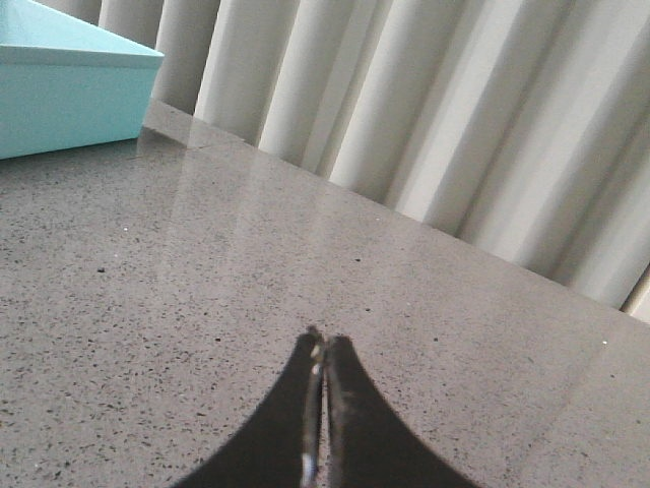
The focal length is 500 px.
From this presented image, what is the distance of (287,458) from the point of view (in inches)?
2.62

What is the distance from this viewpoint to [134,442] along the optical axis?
0.230 meters

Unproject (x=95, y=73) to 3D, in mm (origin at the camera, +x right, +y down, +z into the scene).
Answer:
(-221, -151, 475)

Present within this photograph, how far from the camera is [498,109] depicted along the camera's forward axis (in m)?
0.620

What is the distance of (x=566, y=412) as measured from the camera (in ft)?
1.209

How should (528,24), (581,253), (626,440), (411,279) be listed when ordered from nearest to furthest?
(626,440) → (411,279) → (528,24) → (581,253)

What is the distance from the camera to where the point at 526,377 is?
15.53 inches

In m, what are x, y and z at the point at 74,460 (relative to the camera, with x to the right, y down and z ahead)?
(-0.108, 0.096, 0.213)

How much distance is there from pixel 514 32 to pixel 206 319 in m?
0.478

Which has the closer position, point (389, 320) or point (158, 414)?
point (158, 414)

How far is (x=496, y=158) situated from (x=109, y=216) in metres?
0.476

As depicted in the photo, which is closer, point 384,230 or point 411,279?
point 411,279

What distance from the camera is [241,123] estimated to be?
75.9 cm

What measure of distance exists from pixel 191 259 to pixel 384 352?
0.164m

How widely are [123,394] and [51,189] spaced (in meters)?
0.238

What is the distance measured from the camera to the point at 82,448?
0.717 ft

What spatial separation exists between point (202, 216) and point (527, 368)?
312 millimetres

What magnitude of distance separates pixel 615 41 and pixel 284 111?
41.1 cm

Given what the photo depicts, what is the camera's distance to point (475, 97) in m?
0.606

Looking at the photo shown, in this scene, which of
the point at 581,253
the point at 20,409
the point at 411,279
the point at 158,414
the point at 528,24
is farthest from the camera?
the point at 581,253

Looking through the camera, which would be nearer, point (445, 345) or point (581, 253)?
point (445, 345)

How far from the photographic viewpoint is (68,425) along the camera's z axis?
0.742ft

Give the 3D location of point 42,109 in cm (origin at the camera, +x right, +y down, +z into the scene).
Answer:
(-25.0, -10.8, 43.7)
